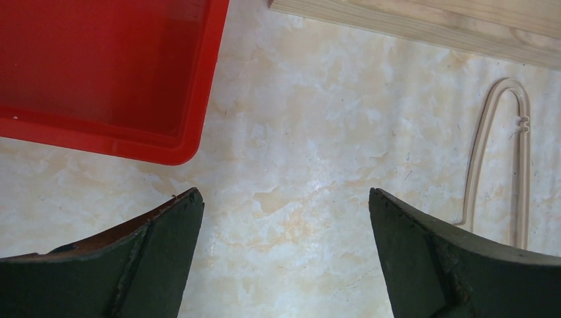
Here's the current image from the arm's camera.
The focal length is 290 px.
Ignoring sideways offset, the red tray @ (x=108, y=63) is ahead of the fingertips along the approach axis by 6.3 in.
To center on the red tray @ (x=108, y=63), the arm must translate left.
